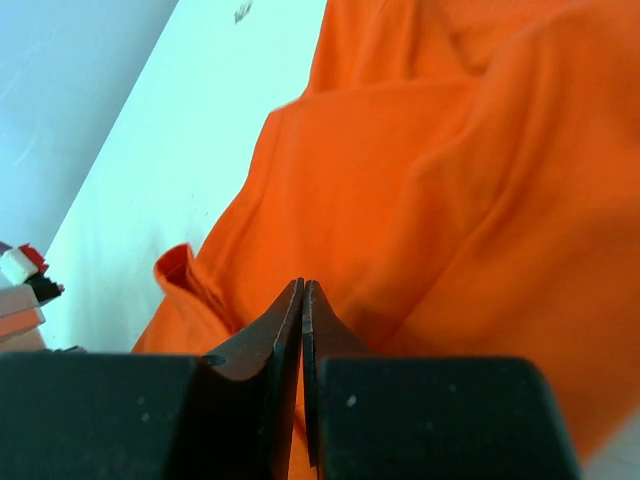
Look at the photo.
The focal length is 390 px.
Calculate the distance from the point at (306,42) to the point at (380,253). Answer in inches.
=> about 7.3 in
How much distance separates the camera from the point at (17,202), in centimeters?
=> about 64.5 cm
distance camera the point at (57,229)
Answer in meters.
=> about 0.698 m
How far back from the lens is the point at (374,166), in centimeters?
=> about 17.3 cm
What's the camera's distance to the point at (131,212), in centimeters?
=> about 41.3 cm
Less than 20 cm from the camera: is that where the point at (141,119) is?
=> no
